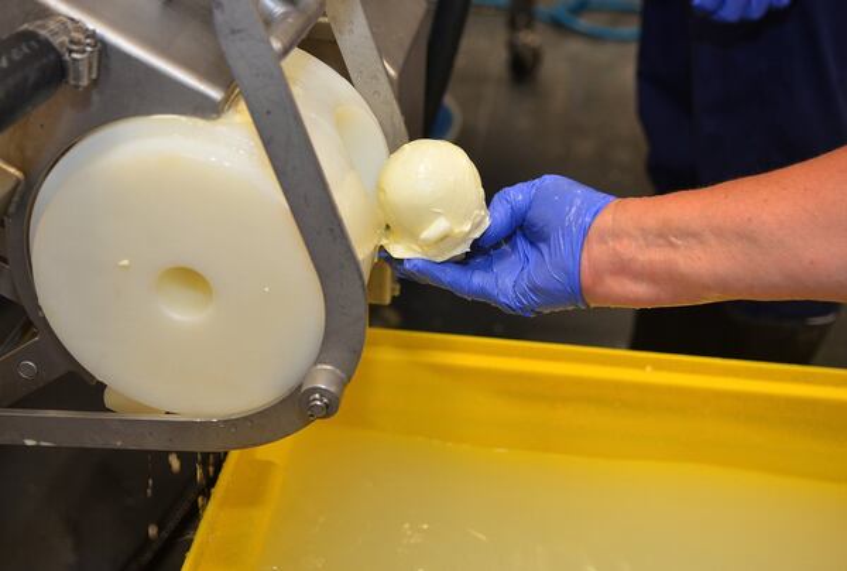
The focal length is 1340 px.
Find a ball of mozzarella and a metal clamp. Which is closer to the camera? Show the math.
Ball of mozzarella: pixel (431, 201), depth ~ 108.5 cm
Metal clamp: pixel (72, 47), depth ~ 92.7 cm
Comparison: 92.7 < 108.5
Answer: metal clamp
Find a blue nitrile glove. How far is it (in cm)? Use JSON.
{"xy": [523, 249], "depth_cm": 123.4}
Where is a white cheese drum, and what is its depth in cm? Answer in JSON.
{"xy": [199, 249], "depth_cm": 98.9}
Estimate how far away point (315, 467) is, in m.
1.420
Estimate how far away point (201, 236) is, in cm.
98.4
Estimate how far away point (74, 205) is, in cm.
99.1
